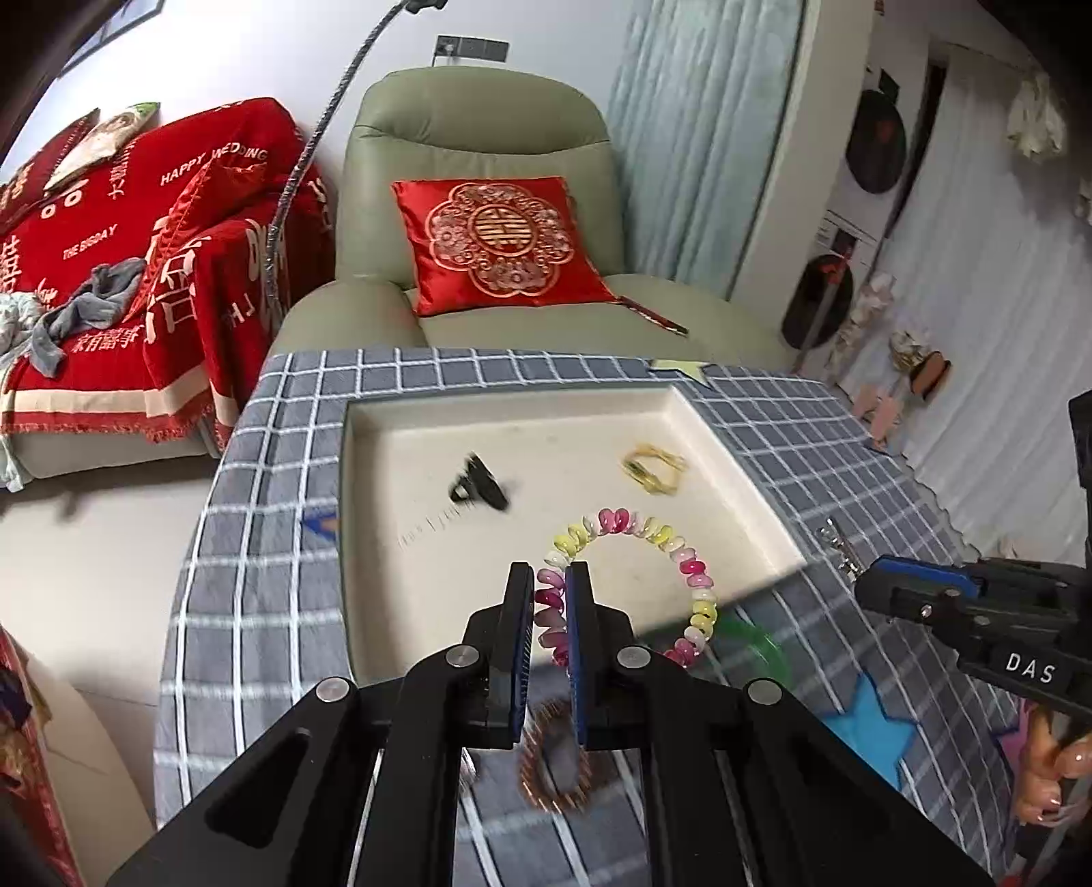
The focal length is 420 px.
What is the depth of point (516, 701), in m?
0.071
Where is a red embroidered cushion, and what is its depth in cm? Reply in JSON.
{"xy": [491, 244], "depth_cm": 74.3}
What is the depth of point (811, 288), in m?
1.330
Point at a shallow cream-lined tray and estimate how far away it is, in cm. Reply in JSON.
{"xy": [422, 561], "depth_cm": 23.7}
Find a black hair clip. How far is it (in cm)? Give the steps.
Pixel: (476, 484)
Opposite edges: (461, 476), (508, 502)
Size in the image = √((508 - 461)² + (502 - 476)²) = 54 px
Real size ≈ 3.7 cm
Distance = focal length · real size / size in the image = 420 · 3.7 / 54 = 28.8 cm
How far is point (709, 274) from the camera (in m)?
0.981
